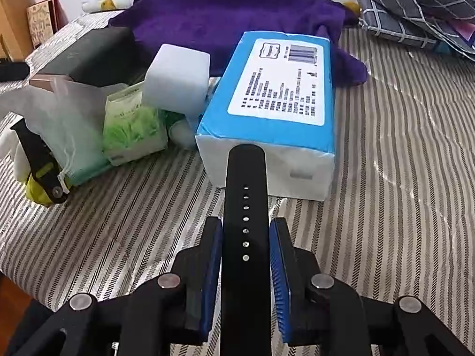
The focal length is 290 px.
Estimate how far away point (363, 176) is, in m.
0.226
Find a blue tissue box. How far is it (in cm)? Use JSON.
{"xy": [272, 101], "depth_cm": 19.7}
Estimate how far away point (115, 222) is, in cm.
20.9
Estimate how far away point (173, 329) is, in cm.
6.2
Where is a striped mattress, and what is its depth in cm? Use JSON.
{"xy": [444, 209], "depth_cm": 19.8}
